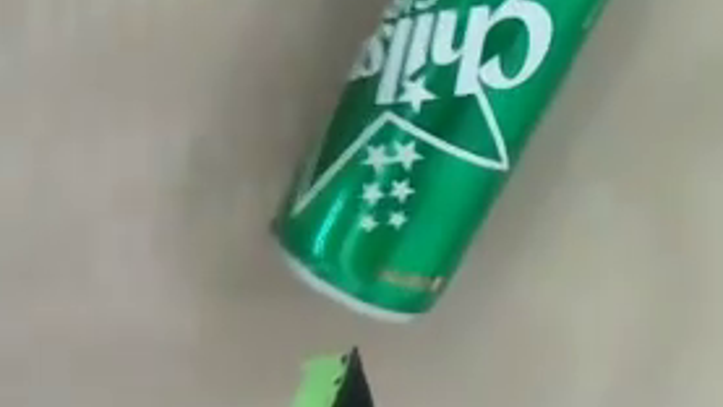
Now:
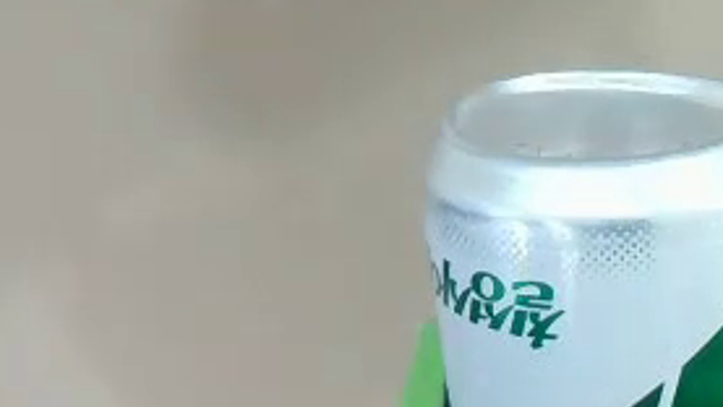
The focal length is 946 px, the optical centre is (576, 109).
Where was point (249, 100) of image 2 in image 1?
[26, 398]
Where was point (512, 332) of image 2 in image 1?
moved
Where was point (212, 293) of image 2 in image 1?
out of view
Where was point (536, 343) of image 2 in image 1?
moved
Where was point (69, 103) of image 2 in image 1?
out of view
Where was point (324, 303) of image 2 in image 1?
out of view
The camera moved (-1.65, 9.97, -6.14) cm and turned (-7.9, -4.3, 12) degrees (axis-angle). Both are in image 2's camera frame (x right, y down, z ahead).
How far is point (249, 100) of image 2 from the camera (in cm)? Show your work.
In image 1: (26, 398)
Lens distortion: too large to triangulate
Depth ≈ 36.9 cm
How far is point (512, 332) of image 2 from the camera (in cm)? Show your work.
In image 1: it moved, so can't triangulate
Depth ≈ 10.7 cm
